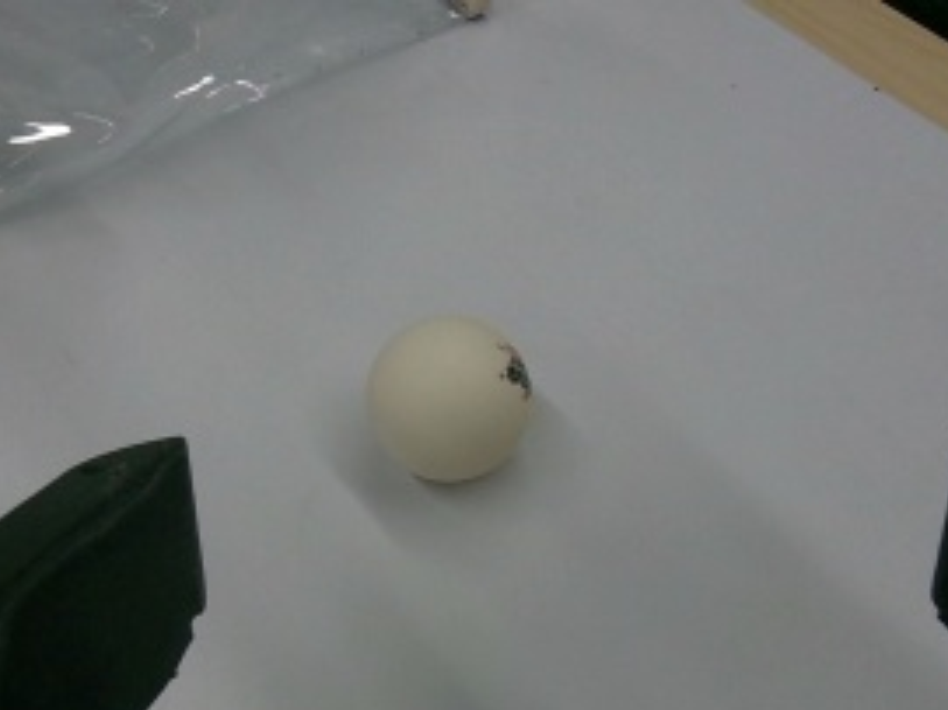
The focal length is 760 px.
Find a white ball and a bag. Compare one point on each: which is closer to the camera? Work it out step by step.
White ball: at (449, 393), depth ≈ 17.0 cm
Bag: at (131, 75), depth ≈ 26.2 cm
Depths: 17.0 < 26.2
Answer: white ball
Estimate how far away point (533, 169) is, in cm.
25.6
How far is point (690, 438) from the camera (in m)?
0.21
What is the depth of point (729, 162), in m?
0.27
